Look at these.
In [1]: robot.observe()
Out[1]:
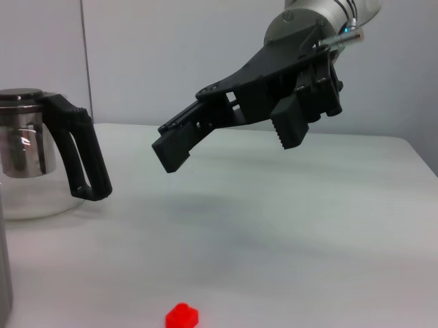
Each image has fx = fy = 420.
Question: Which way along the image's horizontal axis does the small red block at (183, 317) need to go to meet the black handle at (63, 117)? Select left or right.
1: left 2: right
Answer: 1: left

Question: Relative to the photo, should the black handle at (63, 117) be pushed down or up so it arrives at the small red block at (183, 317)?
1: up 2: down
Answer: 2: down

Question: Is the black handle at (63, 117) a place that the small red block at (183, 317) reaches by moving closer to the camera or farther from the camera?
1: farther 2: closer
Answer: 1: farther

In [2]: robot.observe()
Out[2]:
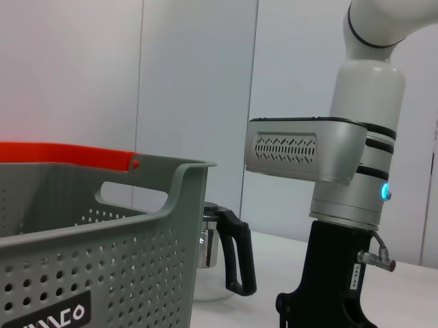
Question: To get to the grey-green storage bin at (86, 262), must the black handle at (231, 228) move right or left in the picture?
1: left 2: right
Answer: 1: left

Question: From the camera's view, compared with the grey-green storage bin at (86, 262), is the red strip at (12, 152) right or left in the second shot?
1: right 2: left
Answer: 2: left

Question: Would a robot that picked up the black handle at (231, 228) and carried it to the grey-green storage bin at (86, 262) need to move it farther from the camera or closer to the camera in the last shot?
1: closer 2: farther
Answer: 1: closer

